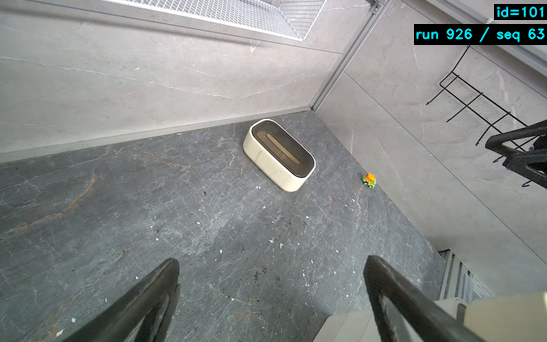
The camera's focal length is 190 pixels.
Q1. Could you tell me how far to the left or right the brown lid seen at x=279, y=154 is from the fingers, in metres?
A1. Maybe 0.019 metres to the right.

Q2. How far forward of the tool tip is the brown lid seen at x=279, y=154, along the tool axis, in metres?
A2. I'd say 0.394 metres.

